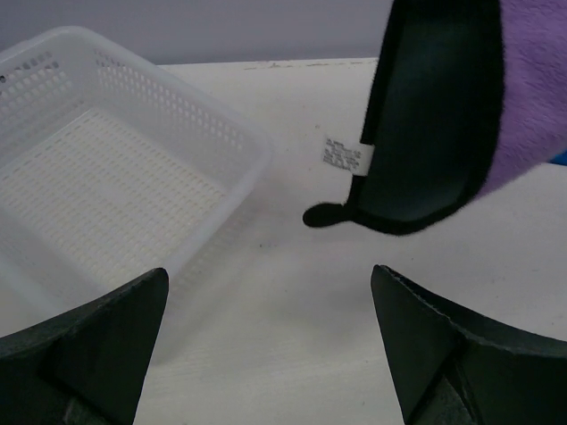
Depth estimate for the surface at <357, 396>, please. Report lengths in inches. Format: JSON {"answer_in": 14}
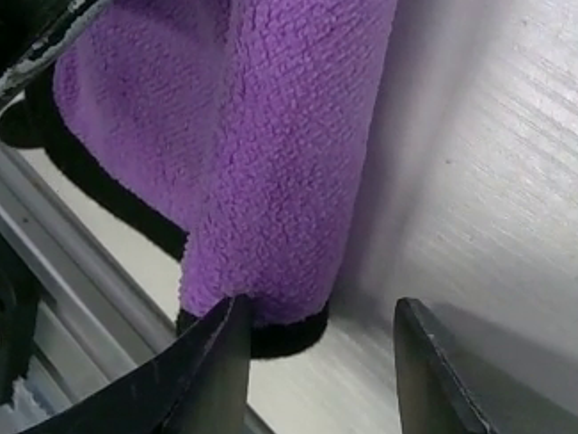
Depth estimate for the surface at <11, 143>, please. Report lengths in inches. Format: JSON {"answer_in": 9}
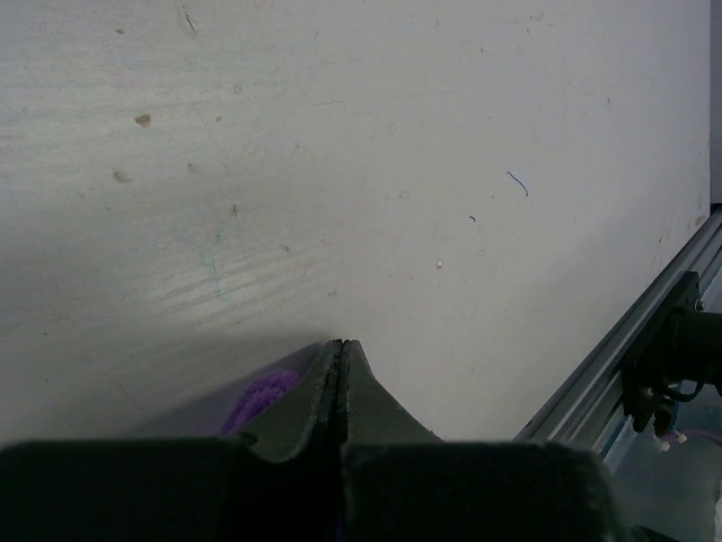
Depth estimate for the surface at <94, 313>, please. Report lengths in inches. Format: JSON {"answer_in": 4}
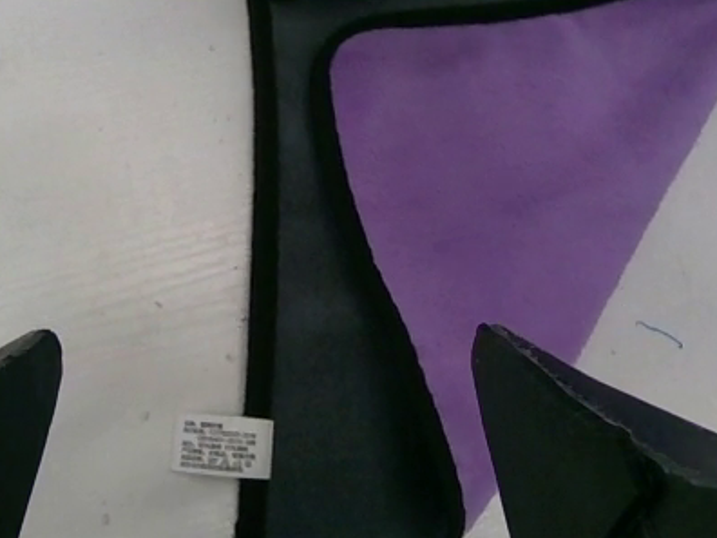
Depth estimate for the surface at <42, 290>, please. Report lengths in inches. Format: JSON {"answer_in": 10}
